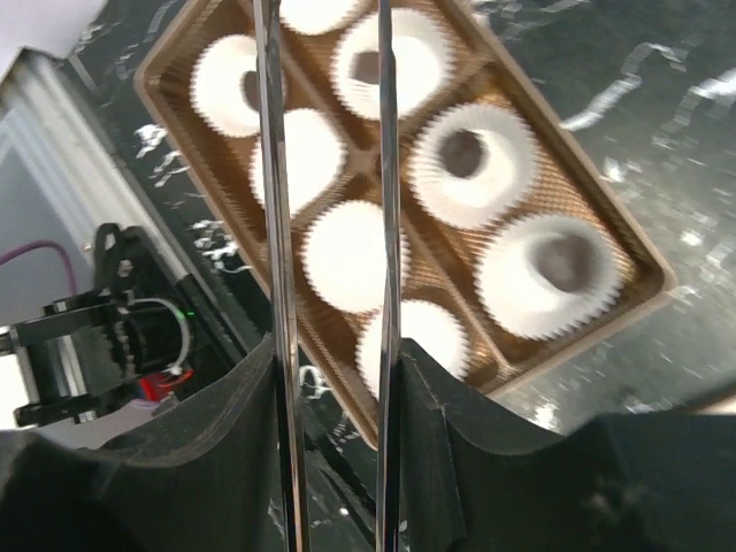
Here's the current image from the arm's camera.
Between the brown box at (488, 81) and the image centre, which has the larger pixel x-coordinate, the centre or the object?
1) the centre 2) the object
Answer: 2
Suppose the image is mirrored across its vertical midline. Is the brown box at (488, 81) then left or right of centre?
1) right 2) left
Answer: 2
